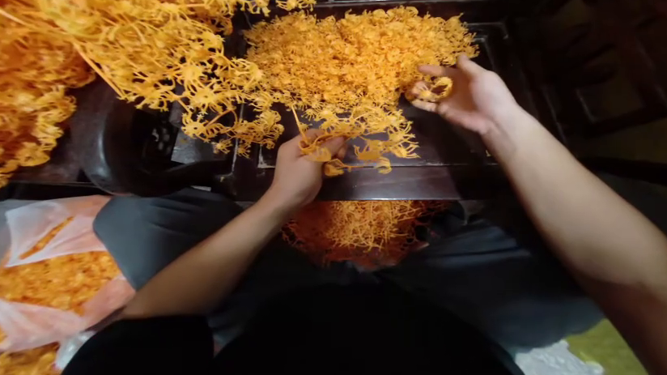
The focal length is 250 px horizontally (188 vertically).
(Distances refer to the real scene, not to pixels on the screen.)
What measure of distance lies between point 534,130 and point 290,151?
0.889ft

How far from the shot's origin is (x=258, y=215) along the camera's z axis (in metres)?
0.288

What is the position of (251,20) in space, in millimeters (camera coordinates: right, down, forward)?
(-171, -458, 443)

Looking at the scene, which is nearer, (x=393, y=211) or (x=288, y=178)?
(x=288, y=178)

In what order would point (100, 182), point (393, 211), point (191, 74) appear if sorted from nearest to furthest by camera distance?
point (191, 74)
point (100, 182)
point (393, 211)

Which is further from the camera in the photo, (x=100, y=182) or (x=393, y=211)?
(x=393, y=211)

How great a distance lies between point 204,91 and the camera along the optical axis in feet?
0.566

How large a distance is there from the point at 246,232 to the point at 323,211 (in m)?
0.326

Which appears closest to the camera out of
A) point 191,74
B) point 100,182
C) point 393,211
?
point 191,74

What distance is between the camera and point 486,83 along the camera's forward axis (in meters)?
0.278

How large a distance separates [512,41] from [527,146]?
1.303ft

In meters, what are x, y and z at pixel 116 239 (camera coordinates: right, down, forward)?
(-0.277, 0.085, 0.341)

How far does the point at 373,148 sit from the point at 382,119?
47 mm

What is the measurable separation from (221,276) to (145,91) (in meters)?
0.254

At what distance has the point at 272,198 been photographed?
28.4 cm

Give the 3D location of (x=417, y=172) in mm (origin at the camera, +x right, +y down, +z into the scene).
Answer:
(142, -35, 436)

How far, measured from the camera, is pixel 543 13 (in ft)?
1.259

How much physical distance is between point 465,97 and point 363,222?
1.294 feet

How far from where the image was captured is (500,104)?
0.279 meters

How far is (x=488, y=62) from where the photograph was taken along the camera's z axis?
477 millimetres

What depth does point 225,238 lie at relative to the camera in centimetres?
29.3

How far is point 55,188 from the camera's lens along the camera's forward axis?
1.752 feet
